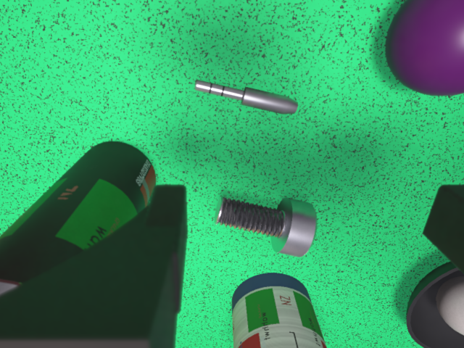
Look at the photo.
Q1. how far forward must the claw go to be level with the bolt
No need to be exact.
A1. roughly 4 in

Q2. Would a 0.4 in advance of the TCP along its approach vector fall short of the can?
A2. yes

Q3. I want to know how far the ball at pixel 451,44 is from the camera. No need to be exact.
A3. roughly 5 in

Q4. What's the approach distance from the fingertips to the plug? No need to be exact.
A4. roughly 4 in

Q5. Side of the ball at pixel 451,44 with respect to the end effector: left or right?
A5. right

